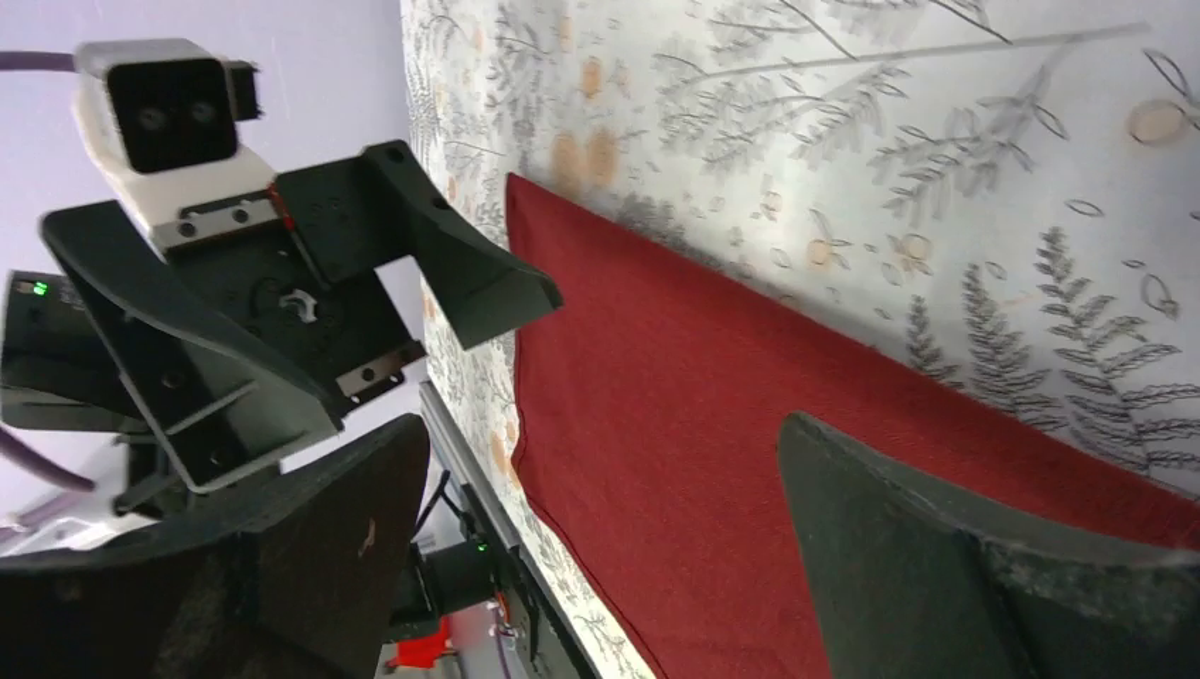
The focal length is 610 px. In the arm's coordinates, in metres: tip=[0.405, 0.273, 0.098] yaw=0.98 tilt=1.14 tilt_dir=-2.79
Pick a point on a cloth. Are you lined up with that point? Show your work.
Cloth: at (668, 368)
Where the gripper would land, going straight down: (850, 361)
Offset right in the image ~ -0.093 m
Offset up in the image ~ -0.031 m
Image right, in the arm's axes = (cos(yaw), sin(yaw)) = (cos(0.98), sin(0.98)) = (0.557, 0.830)
Image up, in the arm's axes = (-sin(yaw), cos(yaw)) = (-0.830, 0.557)
Move = offset right * image right + offset up * image up = -0.093 * (0.557, 0.830) + (-0.031) * (-0.830, 0.557) = (-0.026, -0.094) m
New position = tip + move = (0.405, 0.273) + (-0.026, -0.094) = (0.379, 0.179) m
Length of the move = sqrt((-0.026)**2 + (-0.094)**2) = 0.098 m
Lined up (within 0.02 m)? 0.098 >= 0.02, so no
